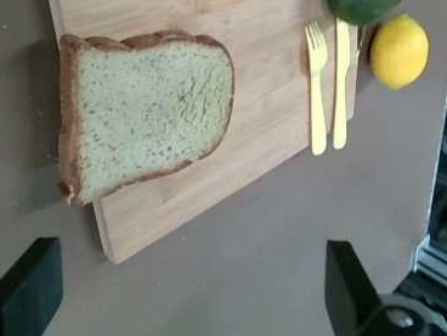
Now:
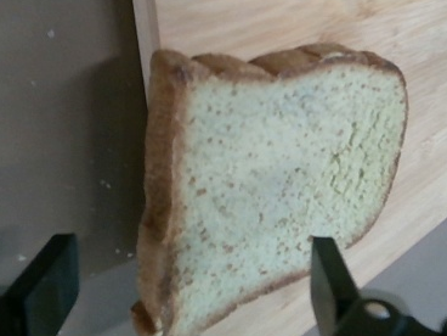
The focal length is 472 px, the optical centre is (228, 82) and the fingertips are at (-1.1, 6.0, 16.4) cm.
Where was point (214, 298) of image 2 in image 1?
[106, 178]
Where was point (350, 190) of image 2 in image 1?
[196, 120]
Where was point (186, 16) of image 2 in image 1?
[80, 16]
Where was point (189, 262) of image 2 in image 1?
[87, 153]
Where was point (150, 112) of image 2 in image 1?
[61, 68]
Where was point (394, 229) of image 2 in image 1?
[248, 156]
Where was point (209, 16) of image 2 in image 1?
[94, 16]
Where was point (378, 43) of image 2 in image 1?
[214, 29]
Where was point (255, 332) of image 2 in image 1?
[144, 216]
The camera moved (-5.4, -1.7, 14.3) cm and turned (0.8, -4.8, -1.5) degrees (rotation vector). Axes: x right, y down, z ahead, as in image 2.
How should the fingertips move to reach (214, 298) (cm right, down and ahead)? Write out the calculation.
In image 1: (106, 178)
Lens distortion: small
Corrected for the turn = (106, 178) rotated by (-0.8, 4.8, 1.5) degrees = (145, 180)
Disparity in y = 180 - 298 = -118 px
Pixels from centre = 180 - 82 = 98 px
Depth = (focal length * move down - pixels from centre * move ahead) / disparity = (472 * (-1.7) - 98 * 14.3) / (-118) = (-802.4 - 1401.4) / (-118) = -2203.8 / (-118) = 18.7 cm
Right of the camera = (x - centre x) * depth / focal length = (214 - 228) * 18.7 / 472 = -0.6 cm
Down from the camera = (y - centre y) * depth / focal length = (298 - 82) * 18.7 / 472 = 8.6 cm
From the fingertips = (right, down, depth) - fingertips = (-0.6, 8.6, 18.7) - (-1.1, 6.0, 16.4) = (0.5, 2.6, 2.3) cm
Between the fingers? no
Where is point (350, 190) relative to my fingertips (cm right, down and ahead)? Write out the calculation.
In image 1: (196, 120)
Lens distortion: small
Corrected for the turn = (196, 120) rotated by (-0.8, 4.8, 1.5) degrees = (235, 126)
Disparity in x = 235 - 350 = -115 px
Pixels from centre = 235 - 228 = 7 px
Depth = (focal length * move right - pixels from centre * move ahead) / disparity = (472 * (-5.4) - 7 * 14.3) / (-115) = (-2548.8 - 100.1) / (-115) = -2648.9 / (-115) = 23.0 cm
Right of the camera = (x - centre x) * depth / focal length = (350 - 228) * 23.0 / 472 = 5.9 cm
Down from the camera = (y - centre y) * depth / focal length = (190 - 82) * 23.0 / 472 = 5.3 cm
From the fingertips = (right, down, depth) - fingertips = (5.9, 5.3, 23.0) - (-1.1, 6.0, 16.4) = (7.0, -0.7, 6.6) cm
Between the fingers? no
